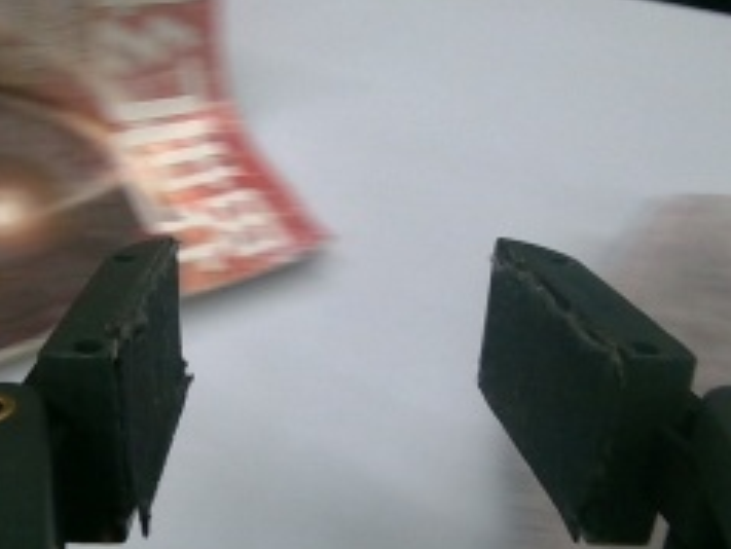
Of point (x=538, y=195) and point (x=66, y=436), which is a longer way from the camera? Reply in plain English.
Between point (x=538, y=195) and point (x=66, y=436), the greater distance from the camera belongs to point (x=538, y=195).
Looking at this photo, what's the depth of point (x=322, y=26) (mm)? Reply in plain English.
Measured from the camera, point (x=322, y=26) is 371 mm away.
please estimate depth for point (x=387, y=334)
[mm] Reply in plain English.
Measured from the camera, point (x=387, y=334) is 224 mm away.
